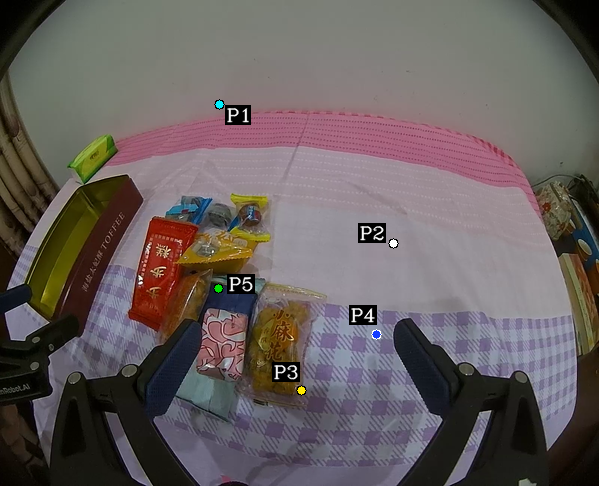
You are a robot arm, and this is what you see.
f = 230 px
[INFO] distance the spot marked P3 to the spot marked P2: 16.6 cm
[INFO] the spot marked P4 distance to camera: 17.2 cm
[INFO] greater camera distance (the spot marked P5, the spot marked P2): the spot marked P2
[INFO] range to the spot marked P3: 14.7 cm
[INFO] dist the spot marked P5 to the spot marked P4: 13.7 cm
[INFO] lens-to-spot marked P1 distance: 40.8 cm
